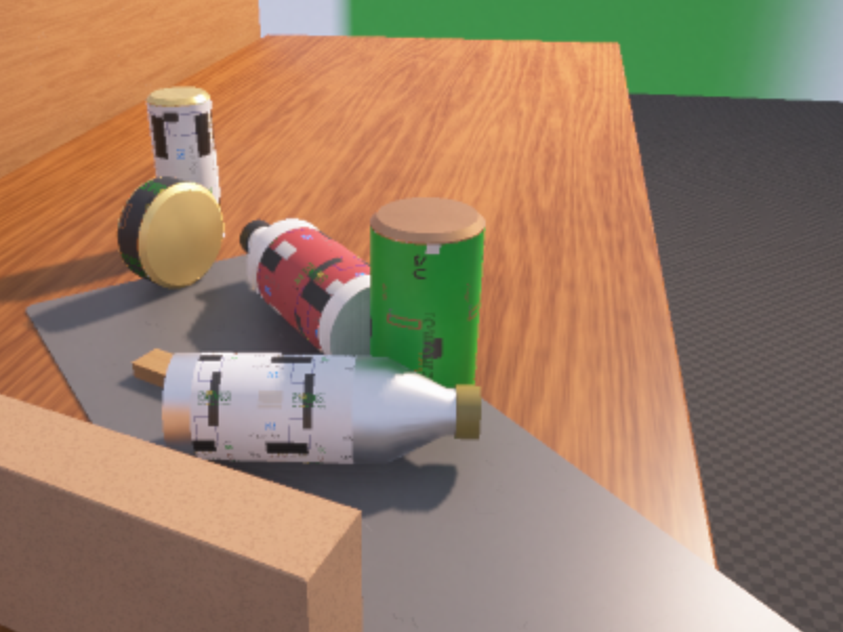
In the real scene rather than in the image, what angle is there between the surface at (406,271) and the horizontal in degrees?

90

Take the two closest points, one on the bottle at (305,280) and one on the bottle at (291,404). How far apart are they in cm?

4

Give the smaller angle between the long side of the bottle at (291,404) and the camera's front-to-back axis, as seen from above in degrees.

89

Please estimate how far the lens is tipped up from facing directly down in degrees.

63

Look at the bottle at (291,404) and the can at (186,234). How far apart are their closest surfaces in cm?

17

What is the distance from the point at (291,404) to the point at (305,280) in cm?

14

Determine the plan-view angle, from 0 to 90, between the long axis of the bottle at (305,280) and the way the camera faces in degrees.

34

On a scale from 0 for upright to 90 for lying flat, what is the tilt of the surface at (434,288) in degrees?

0

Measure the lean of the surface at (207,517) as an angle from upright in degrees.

90

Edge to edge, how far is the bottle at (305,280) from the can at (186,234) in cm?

2

